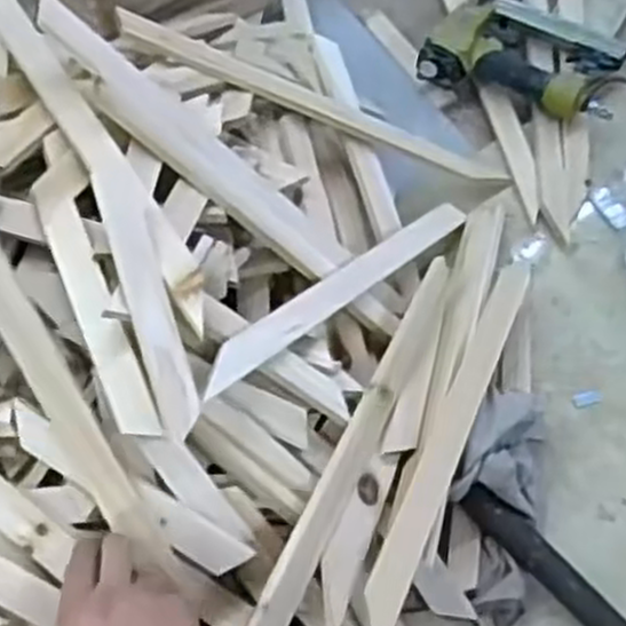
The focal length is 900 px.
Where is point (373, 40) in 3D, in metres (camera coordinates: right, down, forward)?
(0.069, -0.303, 1.035)

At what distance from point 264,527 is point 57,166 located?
0.310 meters

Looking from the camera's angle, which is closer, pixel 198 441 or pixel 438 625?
pixel 198 441

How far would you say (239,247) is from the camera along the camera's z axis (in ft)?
2.527

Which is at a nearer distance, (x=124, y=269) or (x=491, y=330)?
(x=124, y=269)

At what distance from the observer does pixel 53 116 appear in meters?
0.726

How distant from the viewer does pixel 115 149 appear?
69.5cm

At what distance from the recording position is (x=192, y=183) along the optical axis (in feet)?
2.394

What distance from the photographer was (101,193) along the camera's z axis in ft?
2.102

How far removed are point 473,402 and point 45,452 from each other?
0.328 meters

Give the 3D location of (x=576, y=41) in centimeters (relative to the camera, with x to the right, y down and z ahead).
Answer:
(28.1, -28.8, 97.8)

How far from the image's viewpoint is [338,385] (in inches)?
27.39

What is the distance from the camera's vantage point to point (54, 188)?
682 mm

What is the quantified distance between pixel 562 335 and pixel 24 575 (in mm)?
510

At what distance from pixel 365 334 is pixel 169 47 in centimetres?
30.8

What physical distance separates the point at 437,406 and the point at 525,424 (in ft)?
0.254

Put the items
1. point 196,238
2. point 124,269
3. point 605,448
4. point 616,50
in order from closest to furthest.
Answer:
point 124,269 → point 196,238 → point 605,448 → point 616,50

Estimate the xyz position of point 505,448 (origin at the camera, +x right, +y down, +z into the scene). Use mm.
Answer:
(157, 110, 724)

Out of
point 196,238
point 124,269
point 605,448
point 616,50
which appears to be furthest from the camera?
point 616,50

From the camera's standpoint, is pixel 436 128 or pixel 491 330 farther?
pixel 436 128

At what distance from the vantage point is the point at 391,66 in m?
1.017

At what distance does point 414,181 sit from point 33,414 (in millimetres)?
469

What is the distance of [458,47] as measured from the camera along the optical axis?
3.113 ft
